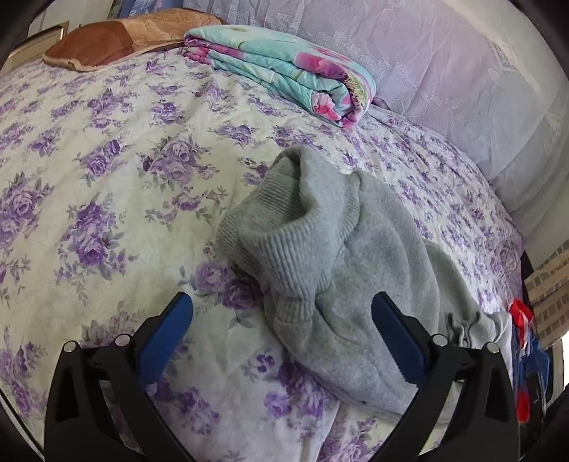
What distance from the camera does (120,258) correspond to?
95mm

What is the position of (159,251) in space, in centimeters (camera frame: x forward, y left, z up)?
(10.9, 6.9, -1.0)

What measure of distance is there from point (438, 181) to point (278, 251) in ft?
2.283

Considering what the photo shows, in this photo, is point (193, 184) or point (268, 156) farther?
point (268, 156)

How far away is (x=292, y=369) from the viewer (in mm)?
98

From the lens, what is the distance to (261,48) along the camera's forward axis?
1.021ft

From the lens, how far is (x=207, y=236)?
0.128 m

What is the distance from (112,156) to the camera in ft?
0.417

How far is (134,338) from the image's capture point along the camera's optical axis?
6.2 centimetres

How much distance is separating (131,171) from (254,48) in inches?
14.71

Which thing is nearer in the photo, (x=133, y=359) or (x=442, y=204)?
(x=133, y=359)

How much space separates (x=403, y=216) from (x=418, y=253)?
0.035 m

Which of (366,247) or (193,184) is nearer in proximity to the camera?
(366,247)

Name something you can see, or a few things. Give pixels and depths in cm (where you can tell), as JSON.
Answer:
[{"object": "brown pillow", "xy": [107, 43]}, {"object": "purple flower bedspread", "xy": [107, 178], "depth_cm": 11.5}]

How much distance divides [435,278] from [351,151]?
22.8 centimetres

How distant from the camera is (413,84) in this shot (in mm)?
512

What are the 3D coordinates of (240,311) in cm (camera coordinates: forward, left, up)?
(10.8, 2.1, -4.1)

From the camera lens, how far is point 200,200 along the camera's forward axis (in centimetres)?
14.2
